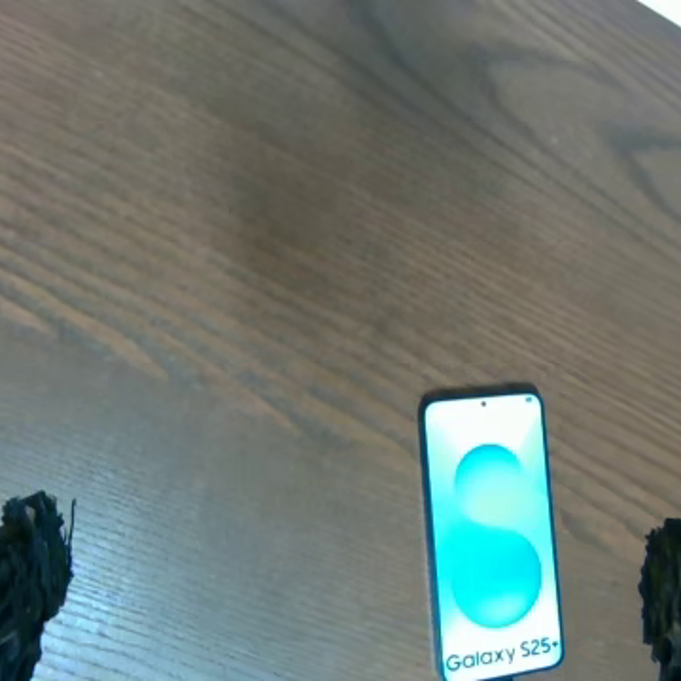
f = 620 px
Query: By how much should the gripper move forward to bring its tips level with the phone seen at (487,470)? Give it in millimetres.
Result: Roughly 211 mm.
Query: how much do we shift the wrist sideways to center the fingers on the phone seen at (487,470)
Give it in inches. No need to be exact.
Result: Something like 3 in to the right.
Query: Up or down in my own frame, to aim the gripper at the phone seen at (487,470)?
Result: Go down.
